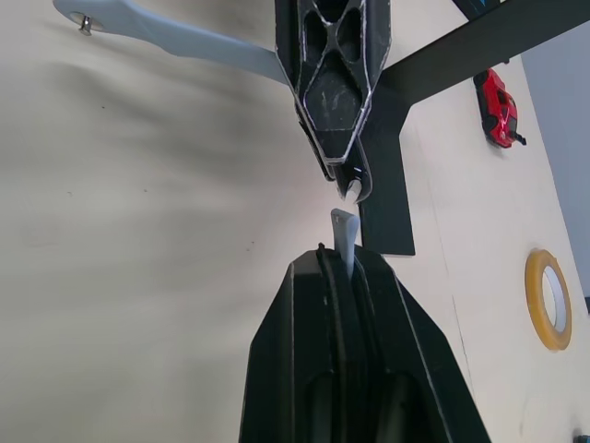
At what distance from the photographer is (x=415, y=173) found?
0.28 metres

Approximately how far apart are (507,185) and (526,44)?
25.0 centimetres

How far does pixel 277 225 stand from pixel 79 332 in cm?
9.3

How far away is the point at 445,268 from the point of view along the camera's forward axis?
0.920 feet

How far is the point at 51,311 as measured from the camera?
4.40 inches

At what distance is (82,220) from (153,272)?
0.03 metres

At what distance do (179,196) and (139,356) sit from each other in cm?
6.2

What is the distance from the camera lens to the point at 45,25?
0.13 m

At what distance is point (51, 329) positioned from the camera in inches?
4.36

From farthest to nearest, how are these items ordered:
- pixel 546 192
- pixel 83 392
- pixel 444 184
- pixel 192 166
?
pixel 546 192 > pixel 444 184 > pixel 192 166 > pixel 83 392

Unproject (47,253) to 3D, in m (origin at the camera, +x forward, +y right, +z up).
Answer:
(0.115, -0.079, -0.010)

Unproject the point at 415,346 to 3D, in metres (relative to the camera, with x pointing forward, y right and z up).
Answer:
(0.061, 0.020, -0.021)

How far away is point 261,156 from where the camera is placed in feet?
0.59

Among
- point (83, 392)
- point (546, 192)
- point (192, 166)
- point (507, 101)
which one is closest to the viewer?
point (83, 392)

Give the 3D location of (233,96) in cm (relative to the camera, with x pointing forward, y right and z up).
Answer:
(17.8, -3.0, 6.1)

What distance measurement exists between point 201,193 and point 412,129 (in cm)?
20.7

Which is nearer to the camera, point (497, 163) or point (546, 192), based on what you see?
point (497, 163)

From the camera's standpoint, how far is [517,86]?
0.55 metres

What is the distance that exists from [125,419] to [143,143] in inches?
3.89

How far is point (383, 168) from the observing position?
0.26 metres

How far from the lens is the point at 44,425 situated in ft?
0.34

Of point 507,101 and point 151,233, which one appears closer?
point 151,233

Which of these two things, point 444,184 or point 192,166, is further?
point 444,184
